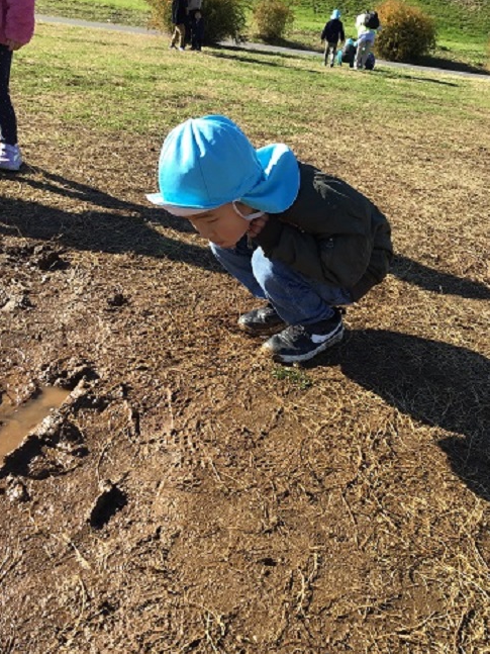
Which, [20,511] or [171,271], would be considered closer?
[20,511]

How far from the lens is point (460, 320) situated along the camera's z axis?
3394 millimetres

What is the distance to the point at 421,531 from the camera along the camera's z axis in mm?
2142

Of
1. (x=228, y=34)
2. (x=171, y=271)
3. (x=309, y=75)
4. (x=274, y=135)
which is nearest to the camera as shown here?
(x=171, y=271)

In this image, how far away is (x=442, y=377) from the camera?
9.54 feet

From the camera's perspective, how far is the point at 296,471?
2.32 m

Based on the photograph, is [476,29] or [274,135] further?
[476,29]

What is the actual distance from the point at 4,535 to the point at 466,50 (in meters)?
27.7

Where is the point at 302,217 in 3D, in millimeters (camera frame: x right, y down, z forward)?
(215, -407, 2417)

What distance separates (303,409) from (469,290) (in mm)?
1648

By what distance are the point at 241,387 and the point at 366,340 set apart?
2.43ft

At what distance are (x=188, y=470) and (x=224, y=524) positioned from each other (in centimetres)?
26

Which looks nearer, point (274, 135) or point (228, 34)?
point (274, 135)

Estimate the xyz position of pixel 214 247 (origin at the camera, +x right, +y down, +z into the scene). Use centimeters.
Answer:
(-13, -35, 286)

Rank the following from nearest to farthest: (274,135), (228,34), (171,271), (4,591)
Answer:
(4,591) < (171,271) < (274,135) < (228,34)

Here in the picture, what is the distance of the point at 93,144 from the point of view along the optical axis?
18.0 feet

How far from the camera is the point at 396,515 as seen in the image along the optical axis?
86.2 inches

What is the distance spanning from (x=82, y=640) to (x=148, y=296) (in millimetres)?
1844

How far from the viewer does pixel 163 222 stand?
4114 mm

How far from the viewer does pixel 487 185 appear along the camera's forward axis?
5861 mm

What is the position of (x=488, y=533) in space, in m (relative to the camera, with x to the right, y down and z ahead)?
(0.81, 0.69, 2.16)

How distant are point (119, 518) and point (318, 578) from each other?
2.13 ft

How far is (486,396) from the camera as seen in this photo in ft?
9.20
